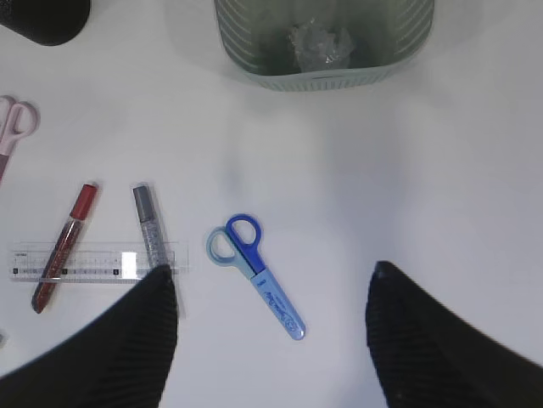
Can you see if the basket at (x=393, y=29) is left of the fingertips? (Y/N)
N
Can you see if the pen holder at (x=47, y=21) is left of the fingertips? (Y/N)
Y
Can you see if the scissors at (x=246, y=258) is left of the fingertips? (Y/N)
Y
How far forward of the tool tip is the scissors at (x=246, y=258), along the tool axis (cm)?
Approx. 21.8 cm
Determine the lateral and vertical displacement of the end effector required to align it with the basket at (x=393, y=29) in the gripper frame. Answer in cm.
Right by 11.3 cm and up by 4.8 cm
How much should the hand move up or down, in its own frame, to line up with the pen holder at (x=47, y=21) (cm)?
Up by 5.3 cm
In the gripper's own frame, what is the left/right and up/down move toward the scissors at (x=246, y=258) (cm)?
Left by 1.7 cm and down by 14.2 cm
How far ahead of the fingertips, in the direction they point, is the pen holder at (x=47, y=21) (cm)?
Approx. 30.5 cm
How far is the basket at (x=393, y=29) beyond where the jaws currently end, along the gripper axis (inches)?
Approx. 11.2 in
